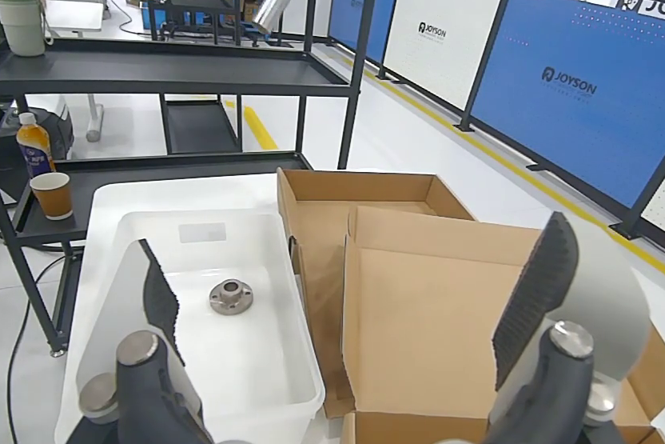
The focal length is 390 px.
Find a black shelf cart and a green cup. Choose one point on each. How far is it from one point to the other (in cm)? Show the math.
Black shelf cart: at (157, 65), depth ≈ 90.2 cm
Green cup: at (19, 17), depth ≈ 81.5 cm
Difference in the image plane ≈ 29.3 cm
Depth difference = 90.2 - 81.5 = 8.7 cm
Straight-line distance = √(difference in the image plane² + depth difference²) = √(29.3² + 8.7²) = 30.6 cm
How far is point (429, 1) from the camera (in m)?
3.168
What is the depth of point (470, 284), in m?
0.448
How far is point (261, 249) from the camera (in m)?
0.545
